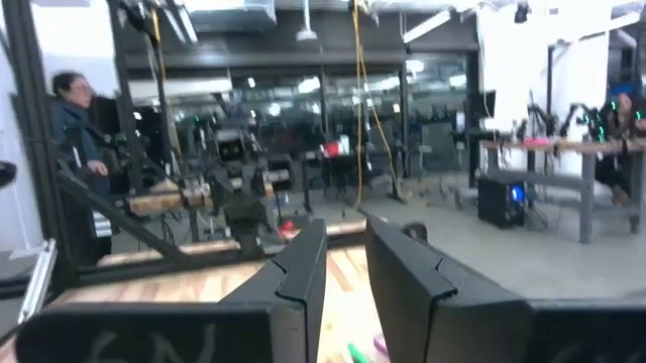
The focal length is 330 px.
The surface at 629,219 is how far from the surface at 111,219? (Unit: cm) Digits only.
374.0

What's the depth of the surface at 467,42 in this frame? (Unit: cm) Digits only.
446.8

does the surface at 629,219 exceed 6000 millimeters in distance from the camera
No

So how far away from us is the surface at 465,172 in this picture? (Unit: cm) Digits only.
419.7

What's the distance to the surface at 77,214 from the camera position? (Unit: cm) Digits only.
65.1

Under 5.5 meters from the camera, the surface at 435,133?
Yes

